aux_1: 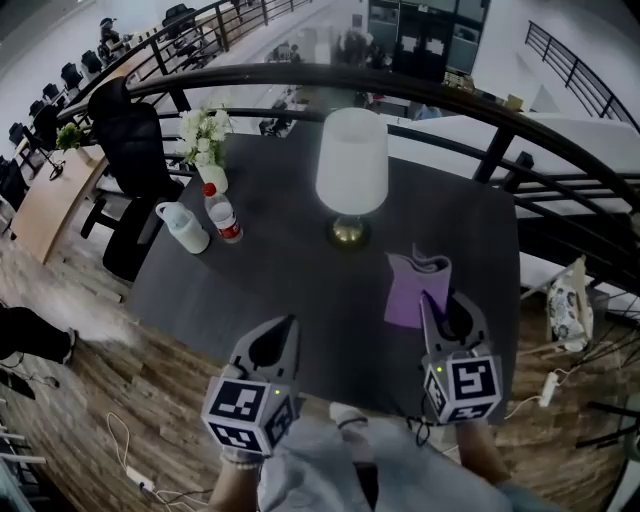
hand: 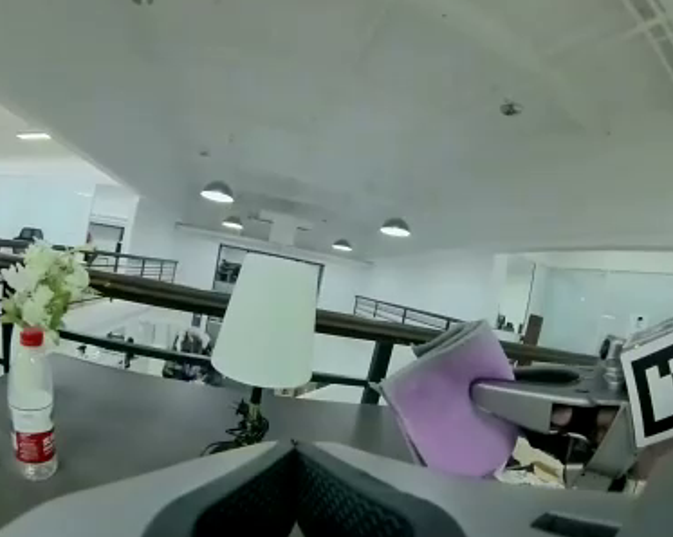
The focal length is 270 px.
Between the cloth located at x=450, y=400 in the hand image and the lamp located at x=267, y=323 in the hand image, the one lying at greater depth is the lamp.
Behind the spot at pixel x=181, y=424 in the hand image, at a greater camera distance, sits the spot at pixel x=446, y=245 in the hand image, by 190.7 inches.
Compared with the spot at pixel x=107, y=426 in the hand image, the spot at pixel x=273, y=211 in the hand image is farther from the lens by 247.5 inches.
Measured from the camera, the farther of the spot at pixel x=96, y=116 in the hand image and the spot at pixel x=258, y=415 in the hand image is the spot at pixel x=96, y=116 in the hand image.
